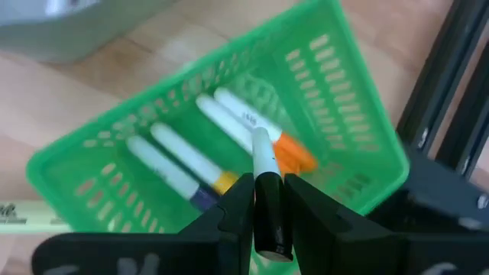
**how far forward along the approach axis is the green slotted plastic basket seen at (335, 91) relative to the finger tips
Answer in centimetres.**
5.3cm

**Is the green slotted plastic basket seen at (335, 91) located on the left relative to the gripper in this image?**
no

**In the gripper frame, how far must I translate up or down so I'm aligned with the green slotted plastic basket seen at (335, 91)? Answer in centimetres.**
up by 3.0cm

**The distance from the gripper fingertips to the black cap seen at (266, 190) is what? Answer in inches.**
0.6in

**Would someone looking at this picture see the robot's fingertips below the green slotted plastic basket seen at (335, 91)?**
yes

